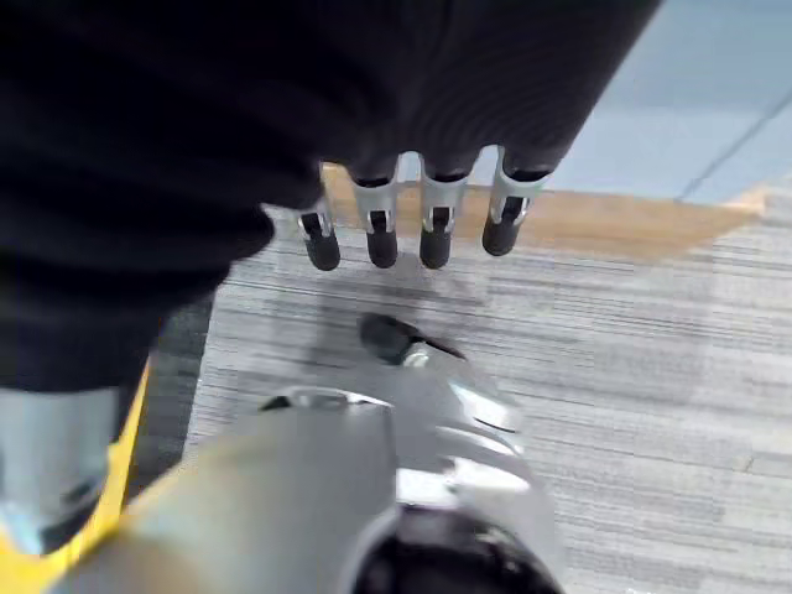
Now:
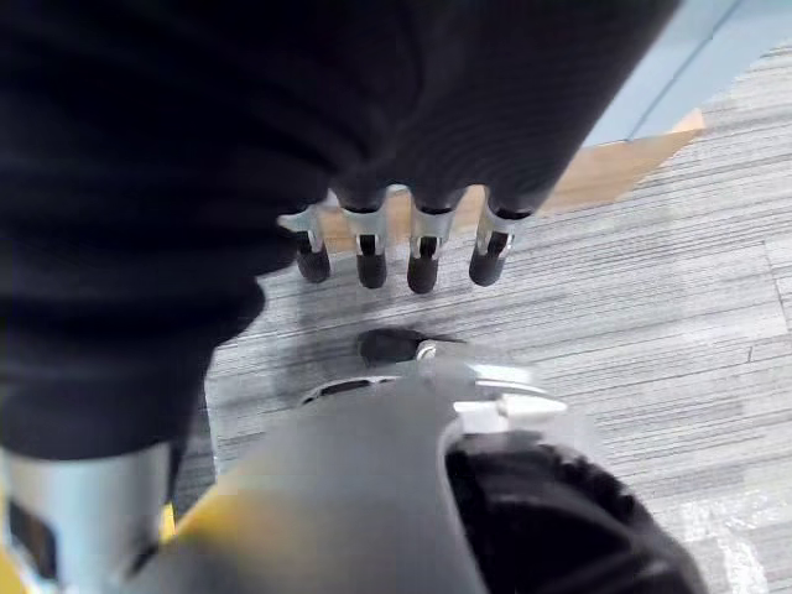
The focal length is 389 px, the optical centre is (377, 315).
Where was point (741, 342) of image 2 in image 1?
[744, 448]
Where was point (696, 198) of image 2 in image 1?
[744, 288]
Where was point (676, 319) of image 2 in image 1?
[682, 402]
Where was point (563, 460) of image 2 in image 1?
moved
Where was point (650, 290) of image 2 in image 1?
[665, 364]
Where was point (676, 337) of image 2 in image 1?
[677, 419]
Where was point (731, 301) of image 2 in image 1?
[748, 403]
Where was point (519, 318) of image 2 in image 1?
[521, 348]
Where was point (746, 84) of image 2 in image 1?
out of view
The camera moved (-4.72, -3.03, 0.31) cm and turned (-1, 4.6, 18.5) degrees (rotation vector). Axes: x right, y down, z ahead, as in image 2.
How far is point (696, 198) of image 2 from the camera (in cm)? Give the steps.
In image 1: (744, 288)
Lens distortion: small
With the camera's turn undone = (744, 288) rotated by (1, -4.6, -18.5) degrees = (665, 180)
Shift in x = 665 - 696 = -31 px
Pixels from centre = 665 - 377 = 288 px
Depth = (focal length × move right - pixels from centre × move ahead) / shift = (389 × (-4.72) - 288 × 0.31) / (-31) = (-1836.08 - 89.28) / (-31) = -1925.36 / (-31) = 62.1 cm
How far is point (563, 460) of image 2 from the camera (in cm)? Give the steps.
In image 1: it moved, so can't triangulate
Estimated depth ≈ 11.0 cm
